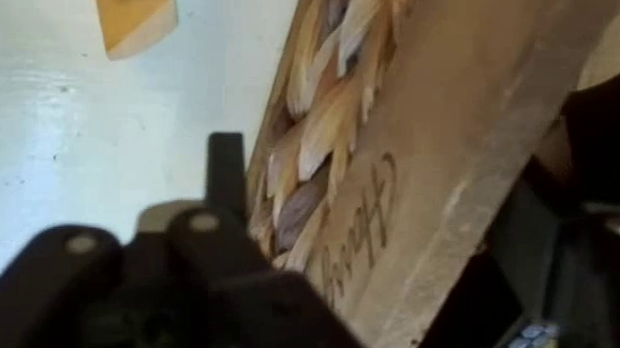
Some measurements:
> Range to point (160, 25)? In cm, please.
22.1 cm, roughly.
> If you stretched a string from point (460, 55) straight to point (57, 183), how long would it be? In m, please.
My estimate is 0.186 m.
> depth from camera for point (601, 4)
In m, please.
Looks like 0.123 m.
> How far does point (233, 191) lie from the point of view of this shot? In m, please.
Estimated at 0.141 m.
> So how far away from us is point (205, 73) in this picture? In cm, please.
Estimated at 26.6 cm.
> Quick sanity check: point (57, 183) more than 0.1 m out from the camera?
yep
